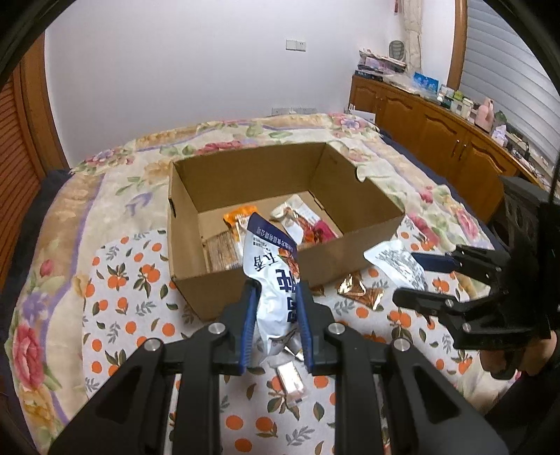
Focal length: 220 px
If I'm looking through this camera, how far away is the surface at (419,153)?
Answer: About 121 cm.
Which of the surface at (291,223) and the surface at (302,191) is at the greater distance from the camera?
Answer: The surface at (302,191).
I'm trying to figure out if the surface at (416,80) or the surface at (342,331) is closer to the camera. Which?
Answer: The surface at (342,331).
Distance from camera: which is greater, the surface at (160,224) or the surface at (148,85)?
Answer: The surface at (148,85).
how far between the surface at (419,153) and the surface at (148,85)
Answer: About 198 cm.
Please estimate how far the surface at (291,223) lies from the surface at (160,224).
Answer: About 29 cm.
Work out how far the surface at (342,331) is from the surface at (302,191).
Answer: About 43 cm.
